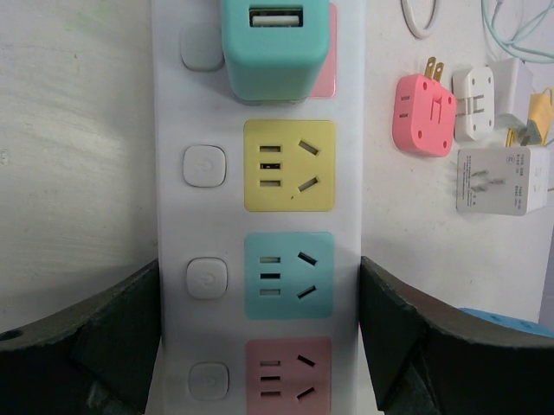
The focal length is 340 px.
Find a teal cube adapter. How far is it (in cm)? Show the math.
Location: (275, 47)
Opposite edges: (222, 51), (328, 51)
Apparent span = 328 - 222 = 106 px
True span: about 2.7 cm
Depth = focal length * true span / apparent span = 340 * 2.7 / 106 = 8.7 cm
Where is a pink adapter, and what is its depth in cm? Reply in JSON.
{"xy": [423, 115], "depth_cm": 24.8}
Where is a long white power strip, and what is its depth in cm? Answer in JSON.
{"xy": [346, 217], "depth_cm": 12.7}
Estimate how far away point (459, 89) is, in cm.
29.8
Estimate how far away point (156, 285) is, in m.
0.130
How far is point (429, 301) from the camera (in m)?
0.096
